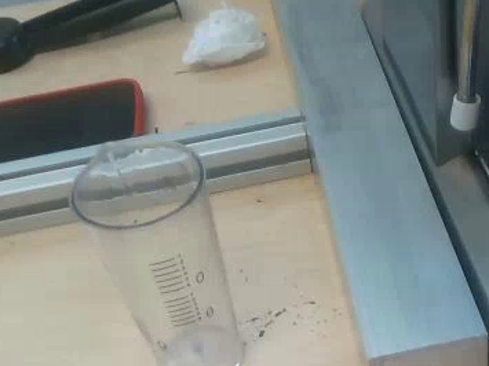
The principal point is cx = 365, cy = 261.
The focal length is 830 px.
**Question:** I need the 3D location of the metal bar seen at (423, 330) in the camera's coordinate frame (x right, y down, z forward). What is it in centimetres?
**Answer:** (2.4, 2.9, 34.7)

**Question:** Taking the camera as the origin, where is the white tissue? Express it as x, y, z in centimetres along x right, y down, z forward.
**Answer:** (-9.4, -15.8, 58.5)

